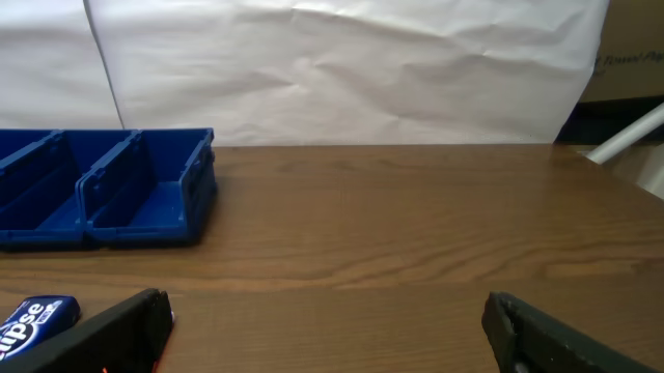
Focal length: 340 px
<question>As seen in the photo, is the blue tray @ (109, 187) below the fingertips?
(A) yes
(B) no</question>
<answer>(B)</answer>
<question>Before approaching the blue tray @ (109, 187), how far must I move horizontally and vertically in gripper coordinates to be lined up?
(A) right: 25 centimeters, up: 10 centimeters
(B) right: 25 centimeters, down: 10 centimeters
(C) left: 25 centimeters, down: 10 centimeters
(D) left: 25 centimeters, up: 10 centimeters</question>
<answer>(C)</answer>
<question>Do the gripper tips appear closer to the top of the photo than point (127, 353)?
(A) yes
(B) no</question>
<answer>(A)</answer>
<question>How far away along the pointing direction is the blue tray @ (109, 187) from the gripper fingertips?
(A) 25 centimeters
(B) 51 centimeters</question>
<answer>(A)</answer>
